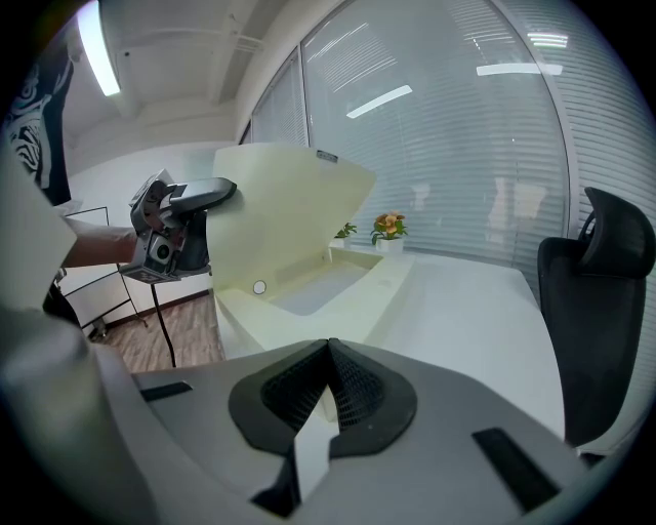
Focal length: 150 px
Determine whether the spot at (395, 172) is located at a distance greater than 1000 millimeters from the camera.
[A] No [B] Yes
[A]

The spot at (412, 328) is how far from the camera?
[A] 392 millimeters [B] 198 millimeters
[B]

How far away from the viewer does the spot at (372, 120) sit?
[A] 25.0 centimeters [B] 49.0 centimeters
[B]

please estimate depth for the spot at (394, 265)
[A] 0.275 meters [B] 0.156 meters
[A]

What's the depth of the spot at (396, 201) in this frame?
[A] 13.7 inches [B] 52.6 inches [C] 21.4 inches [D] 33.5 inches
[C]

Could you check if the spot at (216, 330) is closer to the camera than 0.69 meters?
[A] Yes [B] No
[B]

